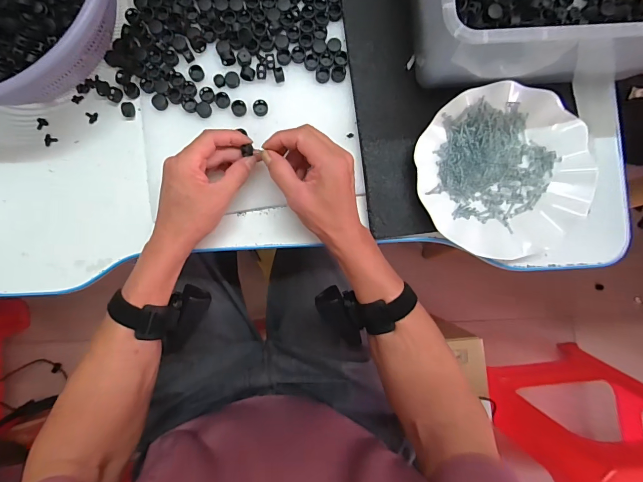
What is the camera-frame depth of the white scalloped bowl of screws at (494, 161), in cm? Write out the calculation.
Edge pixels: (415, 169), (597, 169)
Actual span across the view ≈ 19.9 cm
Span in the image = 597 - 415 = 182 px
Focal length ≈ 360 px
Distance from the camera = focal length * actual span / span in the image = 360 * 19.9 / 182 = 39.4 cm
